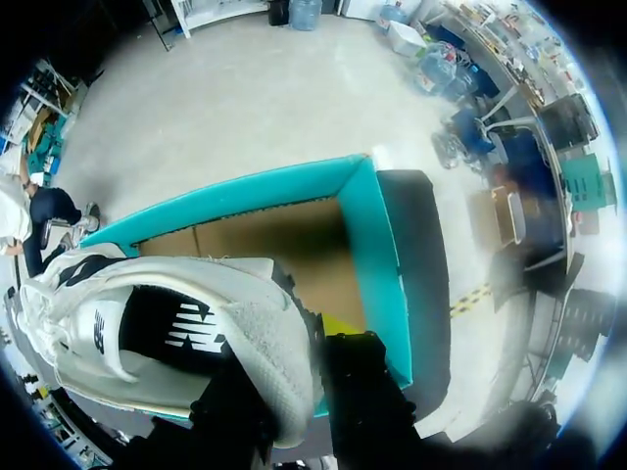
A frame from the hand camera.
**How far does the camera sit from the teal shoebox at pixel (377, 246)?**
235 millimetres

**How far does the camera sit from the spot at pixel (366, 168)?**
207 millimetres

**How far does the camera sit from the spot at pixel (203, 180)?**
986 millimetres

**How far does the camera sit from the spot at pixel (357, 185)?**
249 millimetres

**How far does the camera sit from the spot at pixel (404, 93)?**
1185 millimetres

